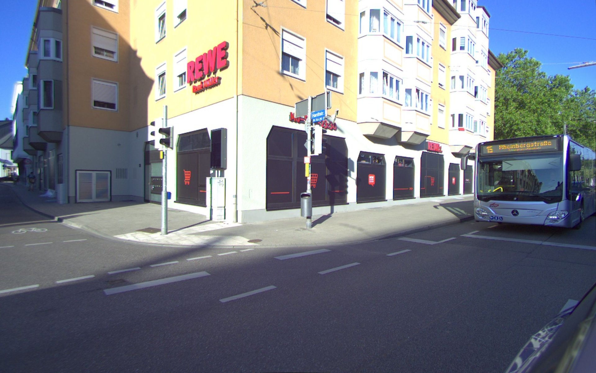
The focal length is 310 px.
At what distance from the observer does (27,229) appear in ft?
30.2

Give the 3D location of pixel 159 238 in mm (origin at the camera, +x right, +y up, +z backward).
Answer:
(-3477, -1396, -7986)

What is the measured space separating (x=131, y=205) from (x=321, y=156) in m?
9.48

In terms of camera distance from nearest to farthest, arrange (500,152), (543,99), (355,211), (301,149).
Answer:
(500,152) → (301,149) → (355,211) → (543,99)

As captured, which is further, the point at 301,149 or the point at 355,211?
the point at 355,211

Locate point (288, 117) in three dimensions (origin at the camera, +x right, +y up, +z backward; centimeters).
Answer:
(-20, 237, -1153)

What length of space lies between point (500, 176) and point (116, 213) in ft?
49.1

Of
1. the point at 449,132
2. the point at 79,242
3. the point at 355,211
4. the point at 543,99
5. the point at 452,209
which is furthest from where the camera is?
the point at 543,99

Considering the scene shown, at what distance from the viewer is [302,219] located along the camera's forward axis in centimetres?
1109

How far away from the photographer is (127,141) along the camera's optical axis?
61.1 feet

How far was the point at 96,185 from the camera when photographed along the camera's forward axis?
57.6ft

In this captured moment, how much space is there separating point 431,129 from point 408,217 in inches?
443

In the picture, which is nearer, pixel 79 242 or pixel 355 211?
pixel 79 242

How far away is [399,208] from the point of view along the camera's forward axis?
49.9 ft

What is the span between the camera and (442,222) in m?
11.3

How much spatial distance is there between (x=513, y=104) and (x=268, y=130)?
144 ft

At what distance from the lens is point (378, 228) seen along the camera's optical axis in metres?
9.58

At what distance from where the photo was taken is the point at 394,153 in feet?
56.7

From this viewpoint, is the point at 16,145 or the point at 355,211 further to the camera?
the point at 16,145

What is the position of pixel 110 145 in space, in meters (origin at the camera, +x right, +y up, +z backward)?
(-10.73, 2.08, -17.97)

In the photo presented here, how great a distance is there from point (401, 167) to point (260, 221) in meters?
11.0

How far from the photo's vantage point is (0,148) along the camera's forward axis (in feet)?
222

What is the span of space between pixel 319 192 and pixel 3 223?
36.5 feet
